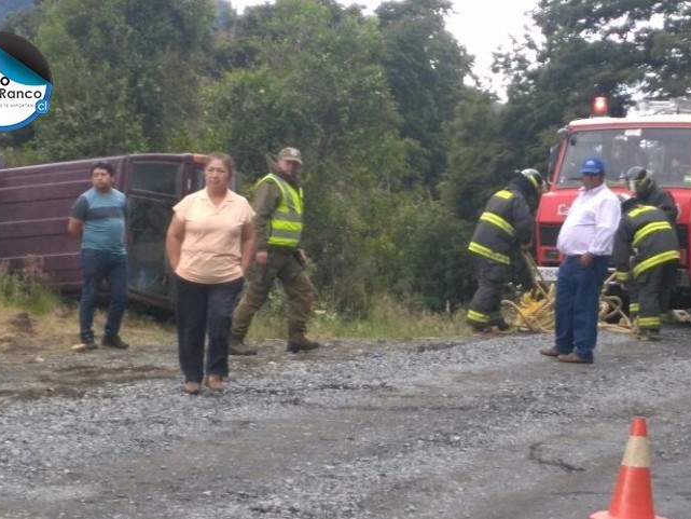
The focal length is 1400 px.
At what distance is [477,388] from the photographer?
1033 centimetres

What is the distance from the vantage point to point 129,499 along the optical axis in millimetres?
6787

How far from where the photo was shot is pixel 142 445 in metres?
7.97

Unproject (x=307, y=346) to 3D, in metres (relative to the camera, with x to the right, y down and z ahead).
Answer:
(-0.33, 0.77, 12.34)

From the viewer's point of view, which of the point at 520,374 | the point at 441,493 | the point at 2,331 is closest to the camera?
the point at 441,493

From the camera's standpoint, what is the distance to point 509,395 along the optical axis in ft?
33.0

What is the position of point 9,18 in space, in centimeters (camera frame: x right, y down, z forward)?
(-1265, -904, 5285)

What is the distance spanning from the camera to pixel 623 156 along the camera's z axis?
49.0 ft

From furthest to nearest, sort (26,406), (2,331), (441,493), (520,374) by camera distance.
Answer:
1. (2,331)
2. (520,374)
3. (26,406)
4. (441,493)

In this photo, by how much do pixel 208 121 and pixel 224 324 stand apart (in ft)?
81.2

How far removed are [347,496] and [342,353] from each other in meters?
5.58

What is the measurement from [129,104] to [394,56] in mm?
24132

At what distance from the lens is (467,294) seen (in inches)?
1661

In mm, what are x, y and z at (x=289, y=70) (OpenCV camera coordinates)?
(-1425, -4796, 35695)

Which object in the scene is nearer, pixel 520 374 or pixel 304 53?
pixel 520 374

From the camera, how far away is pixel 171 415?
8.83m

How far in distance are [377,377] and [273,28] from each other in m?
32.7

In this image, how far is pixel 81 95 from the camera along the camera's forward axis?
32.2 metres

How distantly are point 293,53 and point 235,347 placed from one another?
96.0 ft

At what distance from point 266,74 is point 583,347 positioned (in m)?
23.2

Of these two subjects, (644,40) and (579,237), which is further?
(644,40)

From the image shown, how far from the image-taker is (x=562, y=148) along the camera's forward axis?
50.8 feet

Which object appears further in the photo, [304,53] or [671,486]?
[304,53]
